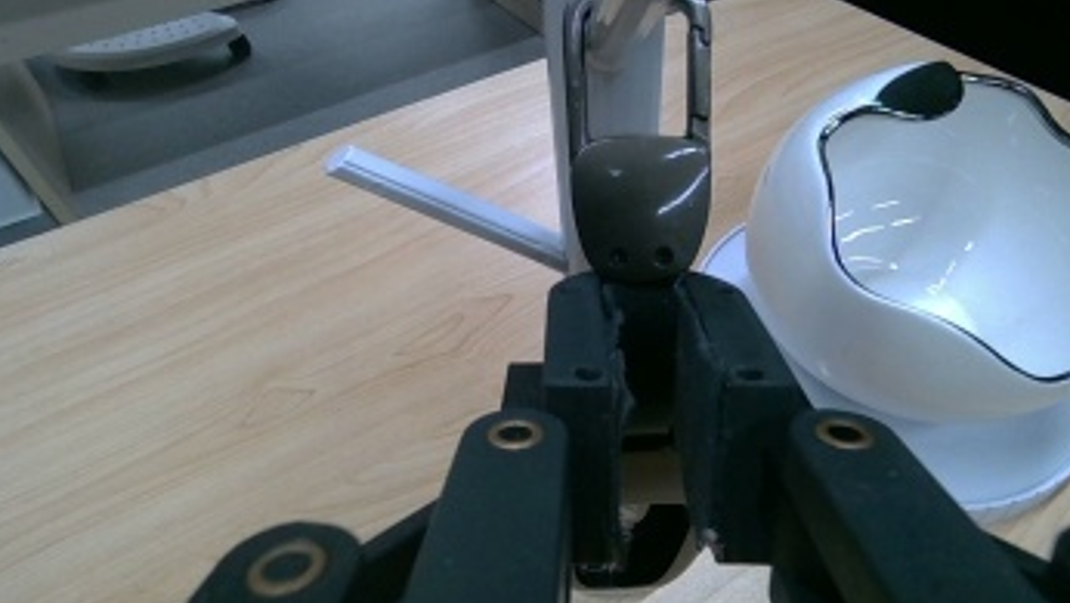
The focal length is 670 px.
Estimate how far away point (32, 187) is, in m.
1.172
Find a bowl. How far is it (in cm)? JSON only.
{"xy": [947, 224], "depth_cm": 28.9}
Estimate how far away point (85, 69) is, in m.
1.541
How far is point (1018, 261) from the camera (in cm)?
27.2
